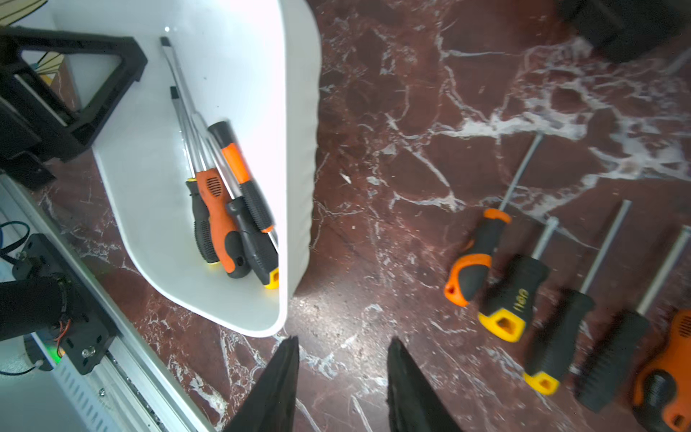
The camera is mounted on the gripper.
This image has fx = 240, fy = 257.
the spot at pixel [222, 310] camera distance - 20.3cm
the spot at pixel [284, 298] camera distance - 16.6cm
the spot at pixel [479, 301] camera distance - 21.4cm
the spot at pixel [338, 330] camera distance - 24.4cm
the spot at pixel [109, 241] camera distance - 32.7cm
